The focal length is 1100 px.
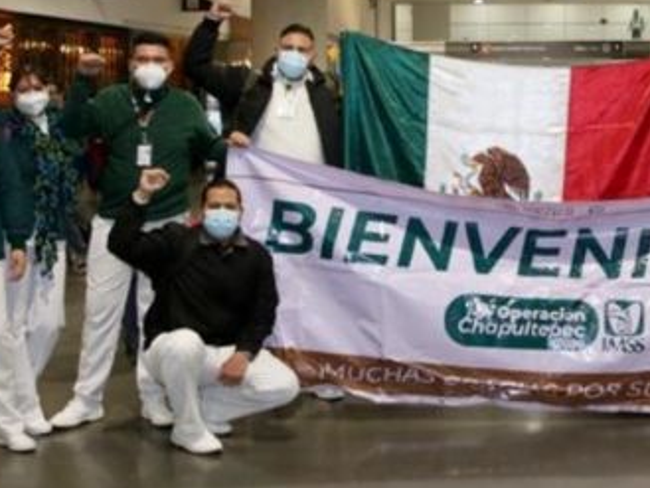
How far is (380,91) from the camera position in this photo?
18.6 ft

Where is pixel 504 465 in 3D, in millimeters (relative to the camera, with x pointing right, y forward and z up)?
(707, 4342, -855)

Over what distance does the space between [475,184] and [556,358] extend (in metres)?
1.07

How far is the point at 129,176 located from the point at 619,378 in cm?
234

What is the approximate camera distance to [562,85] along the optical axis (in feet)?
18.4

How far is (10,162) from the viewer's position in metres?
4.76

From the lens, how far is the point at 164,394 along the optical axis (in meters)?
5.10

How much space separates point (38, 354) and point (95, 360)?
0.39 meters

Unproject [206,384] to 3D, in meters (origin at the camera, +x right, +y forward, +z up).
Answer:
(-0.47, 4.76, -0.57)

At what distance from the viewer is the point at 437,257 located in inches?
199

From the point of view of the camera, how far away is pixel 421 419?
5.00 metres

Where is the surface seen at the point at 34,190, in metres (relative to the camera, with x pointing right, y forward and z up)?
(-1.31, 5.29, 0.26)

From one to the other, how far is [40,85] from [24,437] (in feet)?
5.42

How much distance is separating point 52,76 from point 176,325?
11279 mm

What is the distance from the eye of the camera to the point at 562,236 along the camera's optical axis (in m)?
5.00

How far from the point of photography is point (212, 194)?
4652mm

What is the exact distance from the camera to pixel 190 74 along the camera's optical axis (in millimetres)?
5723

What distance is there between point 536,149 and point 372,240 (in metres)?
1.08
